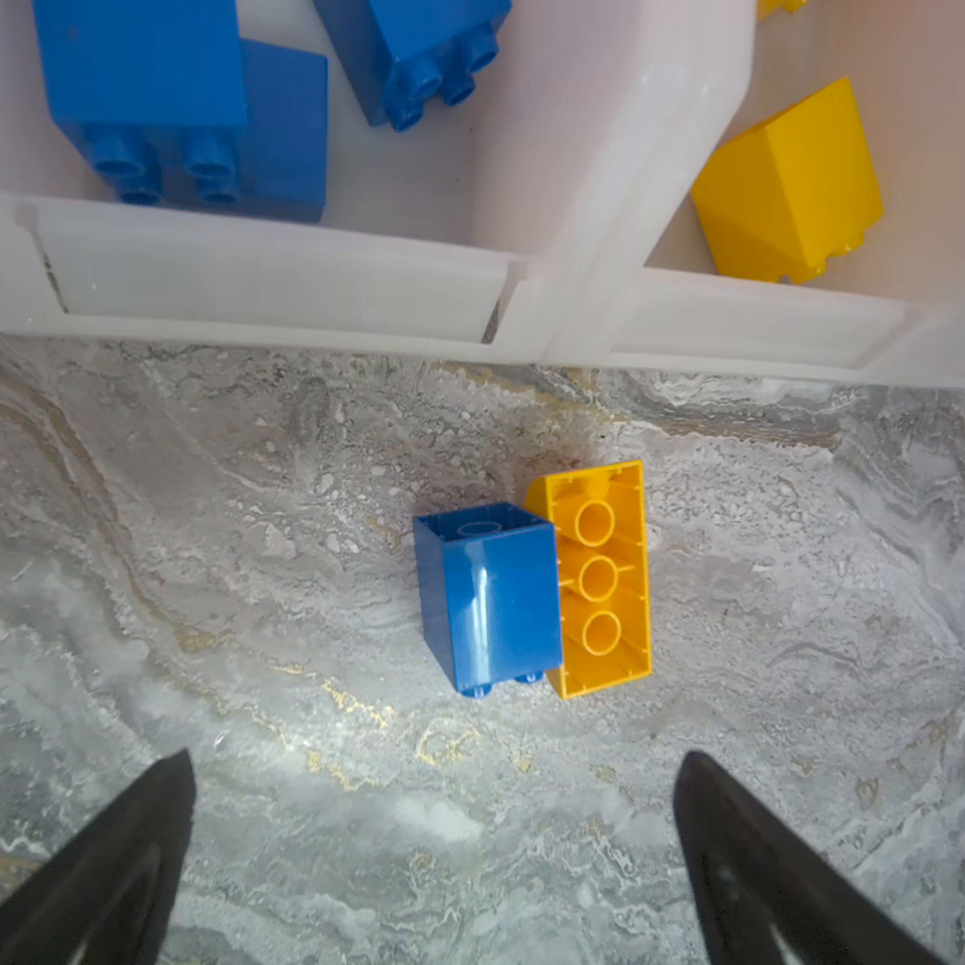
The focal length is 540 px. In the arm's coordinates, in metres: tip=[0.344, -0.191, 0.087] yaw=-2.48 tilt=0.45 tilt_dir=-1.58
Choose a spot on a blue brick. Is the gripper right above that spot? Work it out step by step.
Blue brick: at (490, 597)
Going straight down, the gripper lands at: (364, 622)
Error right in the image ≈ 0.028 m
Error up in the image ≈ 0.015 m
Image right, in the arm's axes = (cos(yaw), sin(yaw)) = (cos(-2.48), sin(-2.48)) = (-0.789, -0.614)
Image up, in the arm's axes = (-sin(yaw), cos(yaw)) = (0.614, -0.789)
Move = error right × image right + error up × image up = 0.028 × (-0.789, -0.614) + 0.015 × (0.614, -0.789) = (-0.013, -0.029) m
Target = tip + move = (0.344, -0.191) + (-0.013, -0.029) = (0.331, -0.220) m
Length of the move = √((-0.013)² + (-0.029)²) = 0.032 m
Lined up (within 0.02 m)? 0.032 ≥ 0.02, so no
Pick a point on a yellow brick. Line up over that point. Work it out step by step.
Yellow brick: at (599, 581)
Going straight down, the gripper lands at: (364, 622)
Error right in the image ≈ 0.068 m
Error up in the image ≈ 0.011 m
Image right, in the arm's axes = (cos(yaw), sin(yaw)) = (cos(-2.48), sin(-2.48)) = (-0.789, -0.614)
Image up, in the arm's axes = (-sin(yaw), cos(yaw)) = (0.614, -0.789)
Move = error right × image right + error up × image up = 0.068 × (-0.789, -0.614) + 0.011 × (0.614, -0.789) = (-0.047, -0.050) m
Target = tip + move = (0.344, -0.191) + (-0.047, -0.050) = (0.297, -0.241) m
Length of the move = √((-0.047)² + (-0.050)²) = 0.069 m
Already lined up (within 0.02 m)? 0.069 ≥ 0.02, so no
